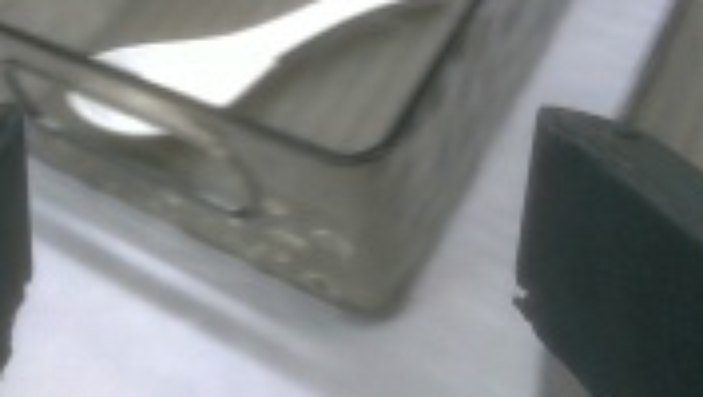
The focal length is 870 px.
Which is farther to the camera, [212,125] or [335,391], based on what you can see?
[335,391]

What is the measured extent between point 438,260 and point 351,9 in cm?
9.0

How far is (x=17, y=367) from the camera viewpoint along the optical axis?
9.53 inches

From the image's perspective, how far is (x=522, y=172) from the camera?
0.880 ft

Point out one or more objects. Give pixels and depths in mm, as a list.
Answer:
- spoon [252,53]: 282 mm

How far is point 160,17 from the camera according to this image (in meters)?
0.315

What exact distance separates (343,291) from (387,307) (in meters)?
0.016

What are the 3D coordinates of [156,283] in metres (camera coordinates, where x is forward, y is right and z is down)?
(0.255, -0.058, 0.025)

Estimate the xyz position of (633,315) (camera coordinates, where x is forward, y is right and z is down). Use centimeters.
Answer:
(8.5, 2.5, 1.0)

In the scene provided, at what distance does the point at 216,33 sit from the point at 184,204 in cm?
8.8

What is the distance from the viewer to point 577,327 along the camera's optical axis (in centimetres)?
9.4

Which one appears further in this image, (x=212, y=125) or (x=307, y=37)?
(x=307, y=37)

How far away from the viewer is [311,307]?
248 millimetres

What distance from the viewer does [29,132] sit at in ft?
0.869

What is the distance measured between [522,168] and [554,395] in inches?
3.46

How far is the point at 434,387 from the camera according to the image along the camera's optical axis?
234mm

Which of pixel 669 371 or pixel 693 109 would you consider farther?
pixel 693 109

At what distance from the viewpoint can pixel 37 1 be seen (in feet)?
0.910
